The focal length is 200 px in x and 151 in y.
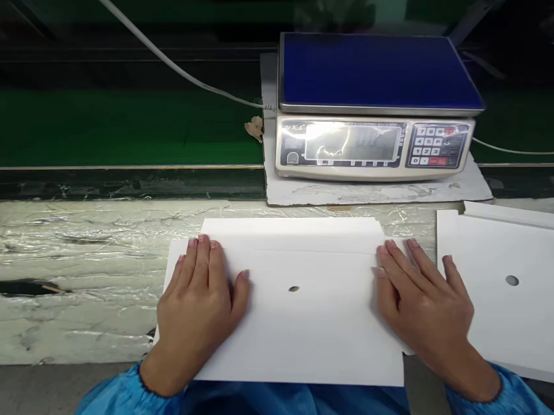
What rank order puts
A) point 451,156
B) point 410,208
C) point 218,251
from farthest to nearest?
1. point 410,208
2. point 451,156
3. point 218,251

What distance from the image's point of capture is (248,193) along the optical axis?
14.44 inches

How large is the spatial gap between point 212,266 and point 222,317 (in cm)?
7.5

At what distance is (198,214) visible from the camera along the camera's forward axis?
35.0 cm

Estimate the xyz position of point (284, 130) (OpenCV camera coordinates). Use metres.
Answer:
(0.010, -0.151, 0.296)

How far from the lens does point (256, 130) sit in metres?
0.419

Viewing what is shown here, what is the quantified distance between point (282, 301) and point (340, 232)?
0.494ft

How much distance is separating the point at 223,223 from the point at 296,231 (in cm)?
11.0

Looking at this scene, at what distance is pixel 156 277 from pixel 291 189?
28.9 centimetres

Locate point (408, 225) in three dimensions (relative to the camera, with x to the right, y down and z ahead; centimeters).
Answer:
(22.8, 4.2, 35.6)

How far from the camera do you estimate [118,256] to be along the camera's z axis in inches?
12.86

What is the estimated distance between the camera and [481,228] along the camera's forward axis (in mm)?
353

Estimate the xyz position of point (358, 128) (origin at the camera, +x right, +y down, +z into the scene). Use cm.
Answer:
(12.1, -15.6, 30.0)

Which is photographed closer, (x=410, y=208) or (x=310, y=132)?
(x=310, y=132)

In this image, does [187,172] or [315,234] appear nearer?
[315,234]

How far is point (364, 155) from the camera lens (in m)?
0.311

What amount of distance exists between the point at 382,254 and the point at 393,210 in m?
0.122

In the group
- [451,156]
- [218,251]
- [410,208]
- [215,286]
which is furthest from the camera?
[410,208]

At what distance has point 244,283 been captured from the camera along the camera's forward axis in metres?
0.266

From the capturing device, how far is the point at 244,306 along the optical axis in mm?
254

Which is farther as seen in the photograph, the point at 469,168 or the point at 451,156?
the point at 469,168

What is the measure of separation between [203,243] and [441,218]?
15.77 inches

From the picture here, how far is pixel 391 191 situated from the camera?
36.1cm
